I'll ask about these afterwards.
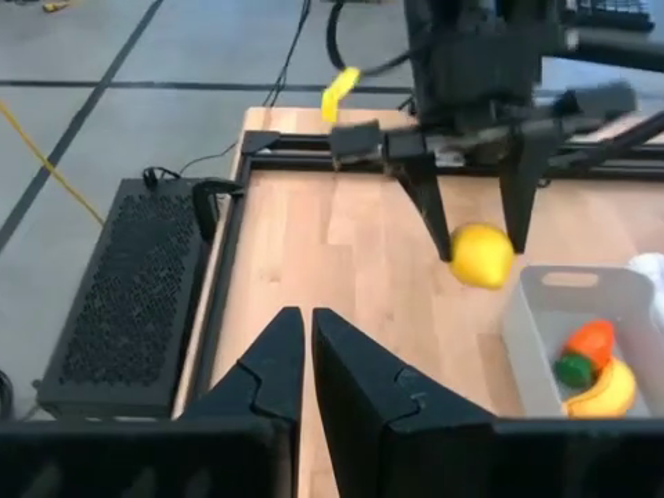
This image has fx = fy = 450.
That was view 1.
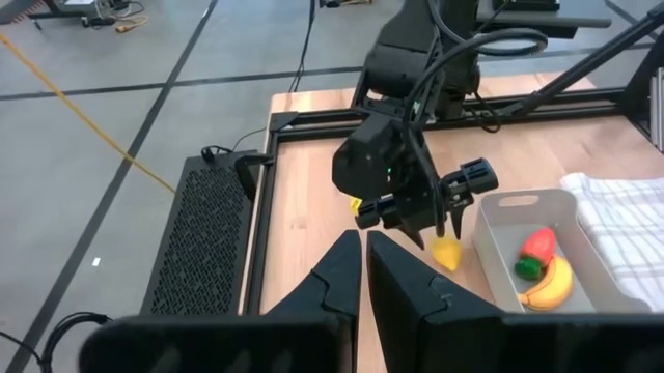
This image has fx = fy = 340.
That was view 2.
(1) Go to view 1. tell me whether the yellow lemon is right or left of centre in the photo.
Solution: right
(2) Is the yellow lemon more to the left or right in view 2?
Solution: right
